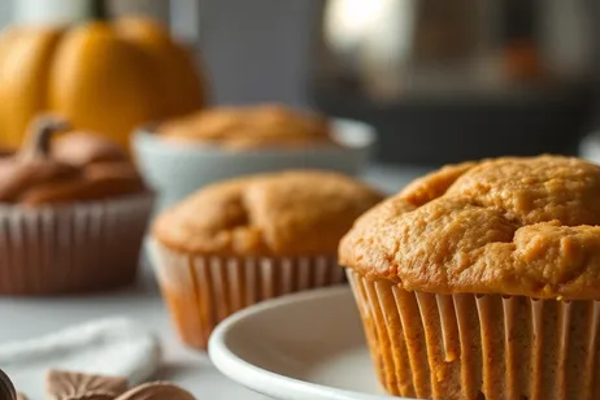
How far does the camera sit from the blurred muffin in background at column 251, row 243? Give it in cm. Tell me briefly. Depth: 50.8 centimetres.
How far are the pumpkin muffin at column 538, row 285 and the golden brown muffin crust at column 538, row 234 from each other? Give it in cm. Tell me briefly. Close to 1.1 centimetres.
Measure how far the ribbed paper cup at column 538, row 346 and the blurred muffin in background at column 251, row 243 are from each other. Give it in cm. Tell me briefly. Just about 10.7 centimetres.
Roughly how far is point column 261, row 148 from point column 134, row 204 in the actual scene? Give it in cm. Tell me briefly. Somewhere around 8.0 centimetres.
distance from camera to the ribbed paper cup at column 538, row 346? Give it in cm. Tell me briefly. Close to 42.8 centimetres.
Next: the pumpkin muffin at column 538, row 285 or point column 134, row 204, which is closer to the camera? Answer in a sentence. It looks like the pumpkin muffin at column 538, row 285 is nearer.
